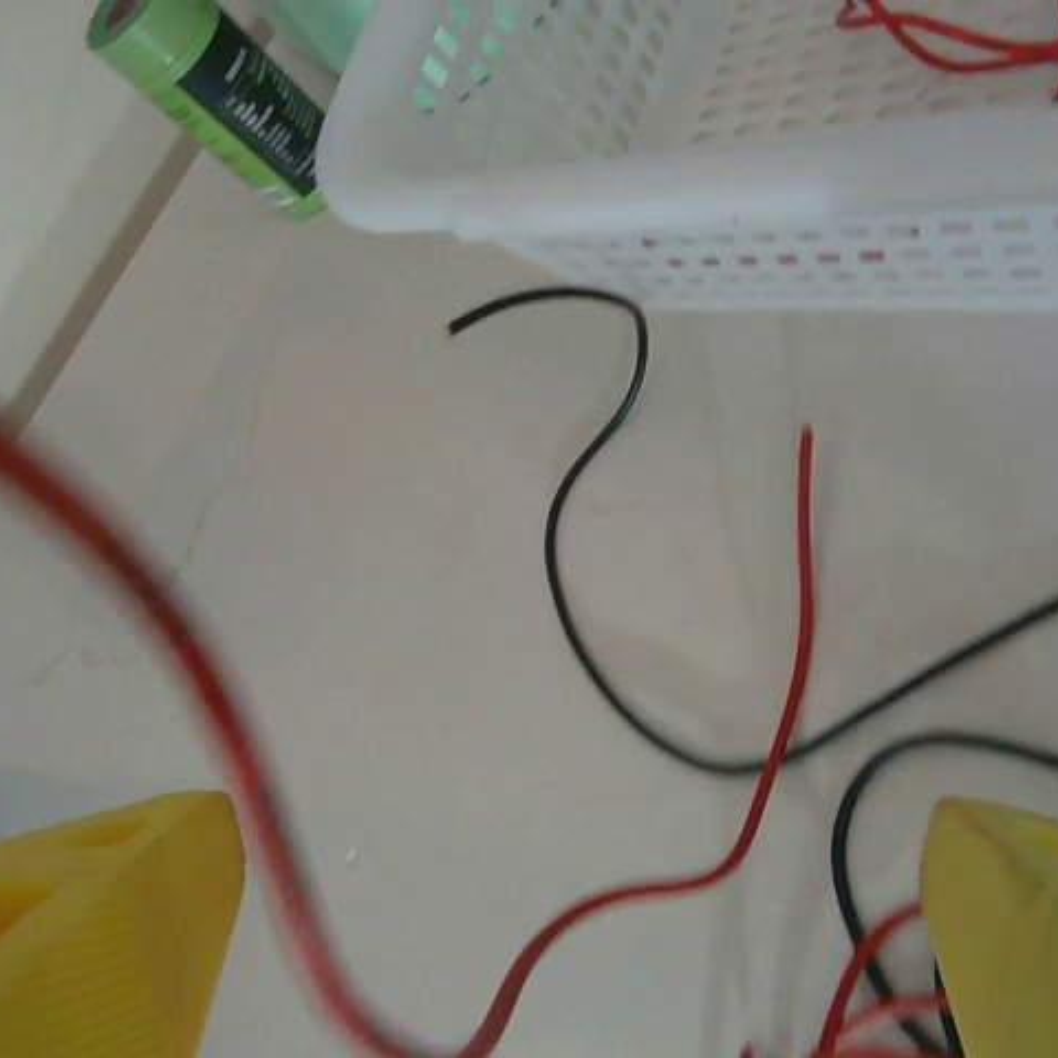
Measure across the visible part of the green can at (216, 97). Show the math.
Real span ≈ 4.8 cm
Edge pixels: (187, 131), (261, 47)
Span in the image = √((261 - 187)² + (131 - 47)²) = 112 px
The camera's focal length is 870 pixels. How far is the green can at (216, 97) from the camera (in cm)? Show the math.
Distance from the camera = focal length × real span / span in the image = 870 × 4.8 / 112 = 37.3 cm
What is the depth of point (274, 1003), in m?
0.267
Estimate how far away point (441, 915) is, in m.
0.249
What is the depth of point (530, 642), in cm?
26.7
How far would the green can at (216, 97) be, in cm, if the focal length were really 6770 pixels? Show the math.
Distance from the camera = focal length × real span / span in the image = 6770 × 4.8 / 112 = 290.1 cm
